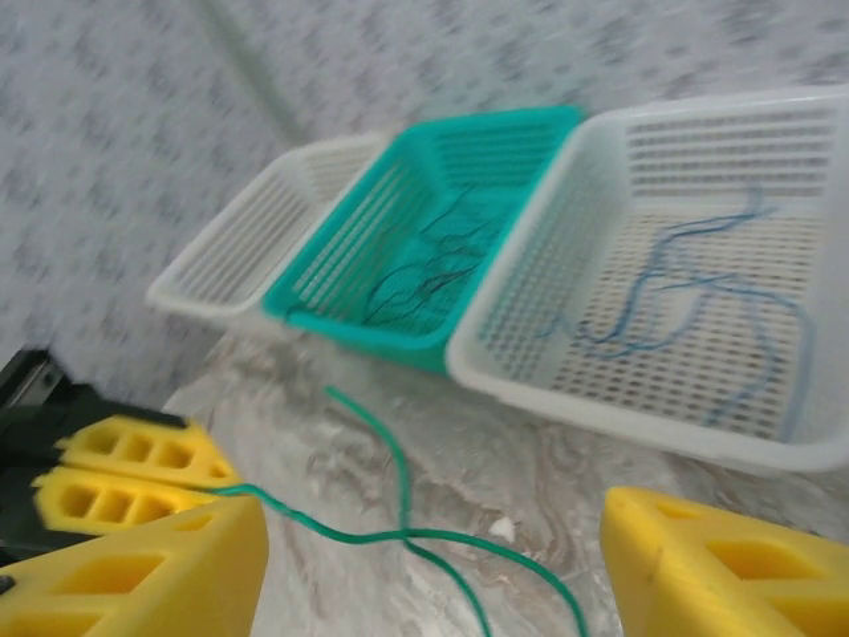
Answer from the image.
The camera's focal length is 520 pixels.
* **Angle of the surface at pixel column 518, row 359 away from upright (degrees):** 15 deg
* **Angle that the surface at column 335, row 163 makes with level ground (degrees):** 76 deg
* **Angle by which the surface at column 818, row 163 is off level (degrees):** 75 deg
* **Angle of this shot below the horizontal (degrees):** 41 deg
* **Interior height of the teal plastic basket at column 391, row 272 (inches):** 4.0 inches
